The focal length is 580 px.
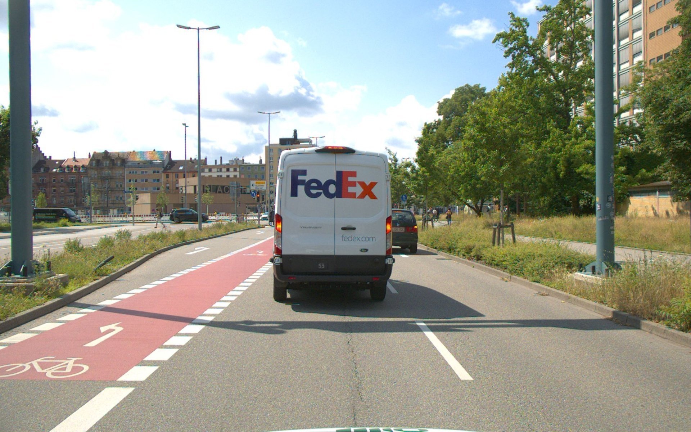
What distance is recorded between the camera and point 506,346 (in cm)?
690

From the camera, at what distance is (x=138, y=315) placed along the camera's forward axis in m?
8.47

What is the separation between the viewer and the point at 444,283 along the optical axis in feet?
43.0

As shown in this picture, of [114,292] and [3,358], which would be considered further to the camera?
[114,292]

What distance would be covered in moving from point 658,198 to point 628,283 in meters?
39.6

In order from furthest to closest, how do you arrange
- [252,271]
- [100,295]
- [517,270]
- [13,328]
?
[252,271] > [517,270] > [100,295] > [13,328]

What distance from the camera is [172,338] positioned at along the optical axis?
277 inches

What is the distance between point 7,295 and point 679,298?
31.7 ft

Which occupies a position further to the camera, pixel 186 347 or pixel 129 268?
pixel 129 268

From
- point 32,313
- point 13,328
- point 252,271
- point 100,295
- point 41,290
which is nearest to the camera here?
point 13,328

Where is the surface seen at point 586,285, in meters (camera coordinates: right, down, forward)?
(4.22, 1.25, 10.44)

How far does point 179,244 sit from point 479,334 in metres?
20.1

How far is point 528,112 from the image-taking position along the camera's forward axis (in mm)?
40348

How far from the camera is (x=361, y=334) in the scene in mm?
7406

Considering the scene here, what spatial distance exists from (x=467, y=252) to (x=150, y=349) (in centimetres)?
1447

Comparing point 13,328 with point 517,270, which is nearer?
point 13,328

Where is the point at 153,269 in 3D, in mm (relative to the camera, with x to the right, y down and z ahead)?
(-5139, 1420, 15078)

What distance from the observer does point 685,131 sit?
2473 centimetres

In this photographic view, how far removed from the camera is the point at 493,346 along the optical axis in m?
6.82

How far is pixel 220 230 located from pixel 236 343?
3101 cm

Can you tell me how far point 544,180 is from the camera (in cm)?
3853

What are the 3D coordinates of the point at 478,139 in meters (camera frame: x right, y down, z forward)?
(3.90, -2.15, 17.86)

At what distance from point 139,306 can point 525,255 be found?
9.07 meters
